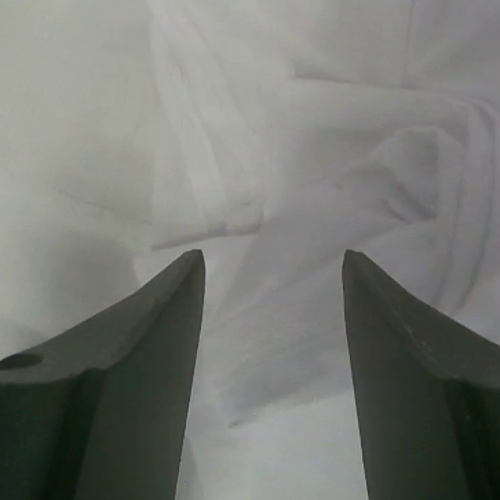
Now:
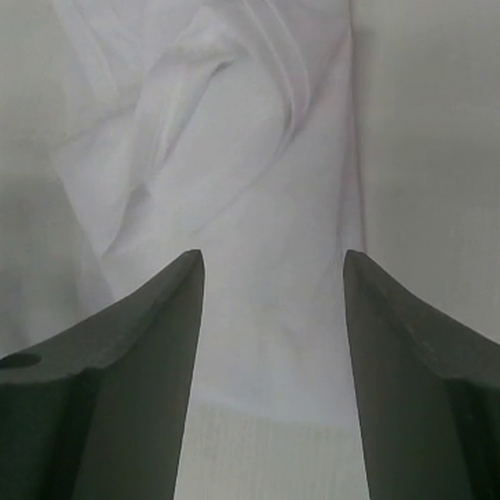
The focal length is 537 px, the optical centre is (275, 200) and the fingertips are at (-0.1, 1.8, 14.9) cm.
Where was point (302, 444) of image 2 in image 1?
out of view
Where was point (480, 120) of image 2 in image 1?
out of view
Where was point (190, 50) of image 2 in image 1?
[349, 182]
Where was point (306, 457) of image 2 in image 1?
out of view
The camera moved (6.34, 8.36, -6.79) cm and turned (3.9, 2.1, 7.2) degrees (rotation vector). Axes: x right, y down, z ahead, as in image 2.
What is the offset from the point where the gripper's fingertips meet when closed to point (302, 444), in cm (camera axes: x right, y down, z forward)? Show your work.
Match in image 1: out of view, so can't triangulate
Estimated depth ≈ 28.8 cm
Right of the camera = (x − centre x) × depth ÷ focal length = (302 − 275) × 28.8 ÷ 537 = 1.4 cm
Down from the camera = (y − centre y) × depth ÷ focal length = (444 − 200) × 28.8 ÷ 537 = 13.1 cm
Offset = (right, down, depth) − fingertips = (1.4, 13.1, 28.8) − (-0.1, 1.8, 14.9) = (1.5, 11.3, 13.9) cm
Would closing now pinch that exact spot? no
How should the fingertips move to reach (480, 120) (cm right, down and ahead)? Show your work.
Match in image 1: out of view, so can't triangulate
Estimated depth ≈ 23.7 cm
Right of the camera = (x − centre x) × depth ÷ focal length = (480 − 275) × 23.7 ÷ 537 = 9.0 cm
Down from the camera = (y − centre y) × depth ÷ focal length = (120 − 200) × 23.7 ÷ 537 = -3.5 cm
Offset = (right, down, depth) − fingertips = (9.0, -3.5, 23.7) − (-0.1, 1.8, 14.9) = (9.1, -5.3, 8.8) cm
Would closing now pinch that exact spot? no
